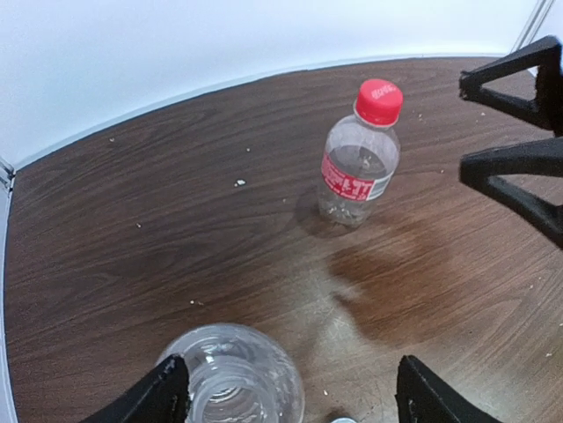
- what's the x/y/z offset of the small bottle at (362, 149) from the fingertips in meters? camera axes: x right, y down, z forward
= [0.052, -0.104, 0.113]
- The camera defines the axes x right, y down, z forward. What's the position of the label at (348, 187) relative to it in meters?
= [0.048, -0.027, 0.234]
